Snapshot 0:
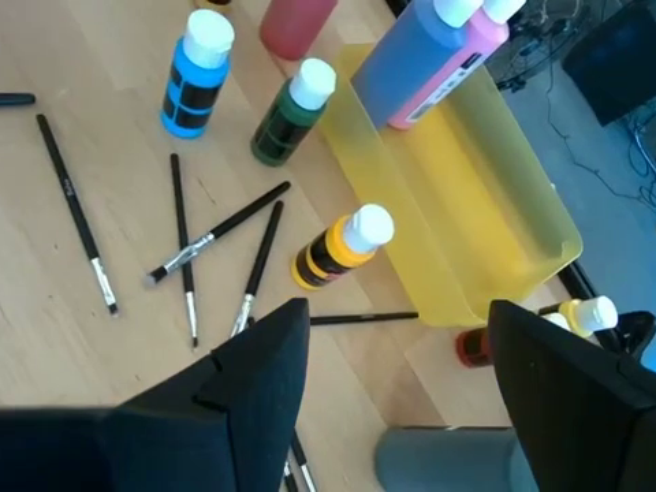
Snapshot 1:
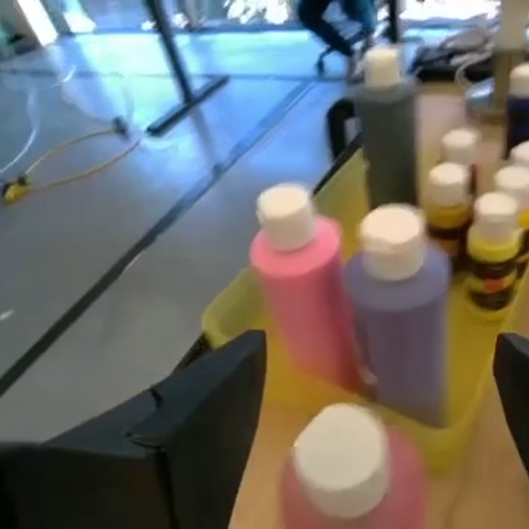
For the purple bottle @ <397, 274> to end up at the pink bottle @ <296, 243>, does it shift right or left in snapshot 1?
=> Left.
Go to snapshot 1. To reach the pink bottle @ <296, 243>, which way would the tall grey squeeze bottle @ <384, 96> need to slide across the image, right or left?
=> Left.
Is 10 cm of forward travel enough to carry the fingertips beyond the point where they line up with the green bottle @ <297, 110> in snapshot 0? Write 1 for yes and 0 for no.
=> 0
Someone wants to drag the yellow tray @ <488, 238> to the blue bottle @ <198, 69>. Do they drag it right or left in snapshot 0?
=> Left.
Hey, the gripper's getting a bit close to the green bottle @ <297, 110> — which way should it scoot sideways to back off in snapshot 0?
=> Right.
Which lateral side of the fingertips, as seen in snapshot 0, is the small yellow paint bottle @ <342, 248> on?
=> Left.
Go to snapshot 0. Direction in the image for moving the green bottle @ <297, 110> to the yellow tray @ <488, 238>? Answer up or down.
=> Down.
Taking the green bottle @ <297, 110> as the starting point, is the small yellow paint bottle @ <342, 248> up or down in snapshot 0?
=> Down.
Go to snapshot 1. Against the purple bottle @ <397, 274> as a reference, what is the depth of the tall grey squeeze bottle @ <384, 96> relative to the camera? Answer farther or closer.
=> Farther.
